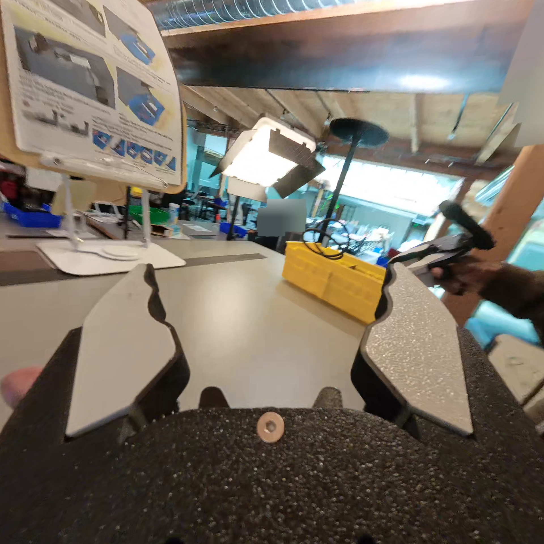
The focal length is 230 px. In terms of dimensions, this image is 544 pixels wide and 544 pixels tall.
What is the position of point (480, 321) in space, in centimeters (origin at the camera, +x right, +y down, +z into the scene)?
(355.6, 84.5, 390.0)

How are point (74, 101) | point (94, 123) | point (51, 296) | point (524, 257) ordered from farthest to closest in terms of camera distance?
point (524, 257) > point (94, 123) > point (74, 101) > point (51, 296)

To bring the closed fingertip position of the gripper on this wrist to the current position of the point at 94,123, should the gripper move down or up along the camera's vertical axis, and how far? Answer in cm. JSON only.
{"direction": "up", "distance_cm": 25.9}

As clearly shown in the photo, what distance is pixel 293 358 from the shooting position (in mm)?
329

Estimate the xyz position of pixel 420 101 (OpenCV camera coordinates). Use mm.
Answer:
(2314, -2668, 3567)

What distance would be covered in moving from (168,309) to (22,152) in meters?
0.329

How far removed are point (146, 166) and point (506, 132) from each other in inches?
198.38

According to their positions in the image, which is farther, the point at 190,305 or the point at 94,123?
the point at 94,123

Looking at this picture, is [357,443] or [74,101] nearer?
[357,443]

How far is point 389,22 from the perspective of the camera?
1.762 m

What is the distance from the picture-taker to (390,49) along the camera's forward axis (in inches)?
70.15

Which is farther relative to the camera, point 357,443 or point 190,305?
point 190,305

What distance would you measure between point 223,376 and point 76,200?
187.3 centimetres

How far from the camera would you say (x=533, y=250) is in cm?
377.2

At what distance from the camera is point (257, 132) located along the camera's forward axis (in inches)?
24.83

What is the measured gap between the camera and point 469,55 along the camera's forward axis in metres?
1.551

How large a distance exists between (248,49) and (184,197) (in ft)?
7.773

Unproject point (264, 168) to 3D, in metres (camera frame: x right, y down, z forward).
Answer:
(-0.027, -0.362, 0.797)

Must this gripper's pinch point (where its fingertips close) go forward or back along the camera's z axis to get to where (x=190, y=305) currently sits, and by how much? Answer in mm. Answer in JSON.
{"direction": "forward", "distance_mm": 241}

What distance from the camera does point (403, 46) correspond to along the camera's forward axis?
68.34 inches

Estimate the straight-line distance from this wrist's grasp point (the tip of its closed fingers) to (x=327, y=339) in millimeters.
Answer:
308

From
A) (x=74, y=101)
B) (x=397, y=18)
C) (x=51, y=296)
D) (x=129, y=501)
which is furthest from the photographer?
(x=397, y=18)

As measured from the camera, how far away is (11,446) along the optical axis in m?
0.050

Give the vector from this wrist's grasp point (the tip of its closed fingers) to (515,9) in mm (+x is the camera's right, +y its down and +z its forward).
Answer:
(1510, -1617, 1269)

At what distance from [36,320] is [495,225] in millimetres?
2030

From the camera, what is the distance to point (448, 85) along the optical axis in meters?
1.634

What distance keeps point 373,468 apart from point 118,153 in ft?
1.949
